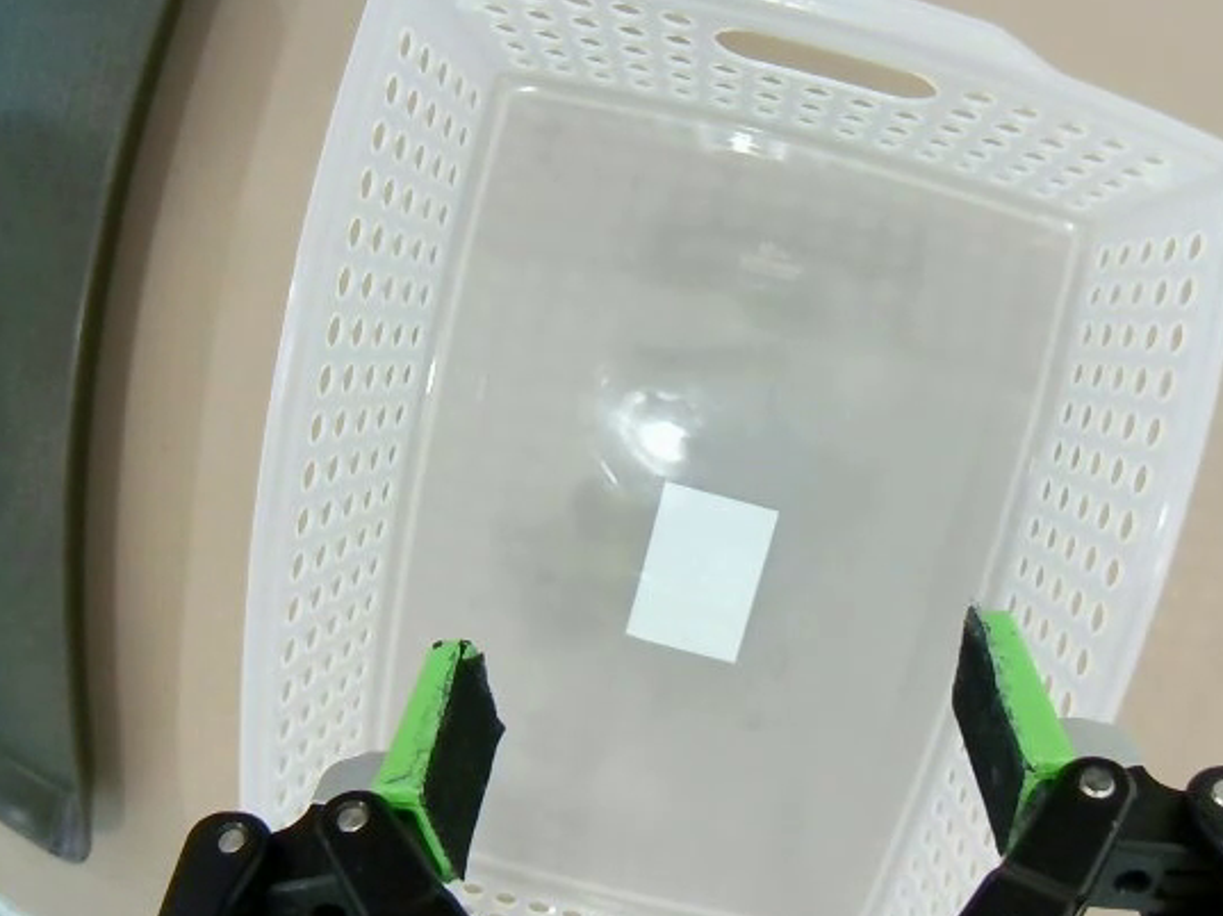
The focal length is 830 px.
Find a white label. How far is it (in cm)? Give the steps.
Position in the image: (704, 577)
Edges: (681, 649), (721, 497)
Apparent span = √((721 − 681)² + (649 − 497)²) = 157 px
True span ≈ 5.1 cm
Distance = focal length × true span ÷ apparent span = 830 × 5.1 ÷ 157 = 27.0 cm
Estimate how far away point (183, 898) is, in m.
0.07
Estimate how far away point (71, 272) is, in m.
0.24
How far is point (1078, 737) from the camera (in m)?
0.10
